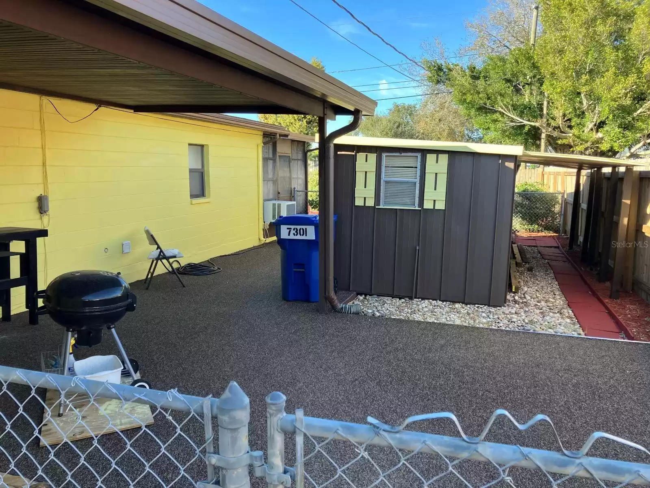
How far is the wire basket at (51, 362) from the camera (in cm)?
352.0
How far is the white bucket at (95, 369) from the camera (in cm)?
325.4
